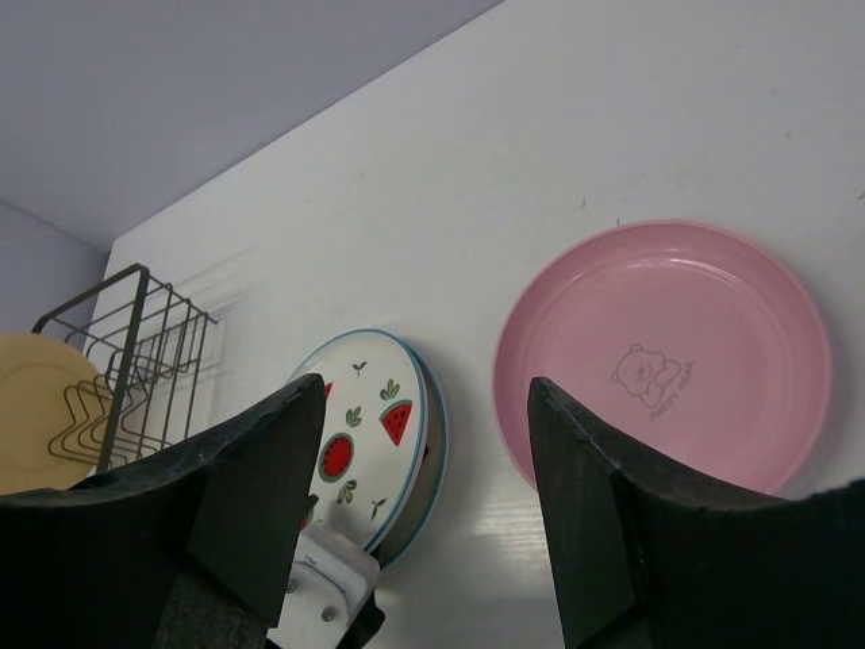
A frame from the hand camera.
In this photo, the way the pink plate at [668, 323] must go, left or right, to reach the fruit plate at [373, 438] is left.
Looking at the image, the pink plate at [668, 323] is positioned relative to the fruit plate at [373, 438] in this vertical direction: up.
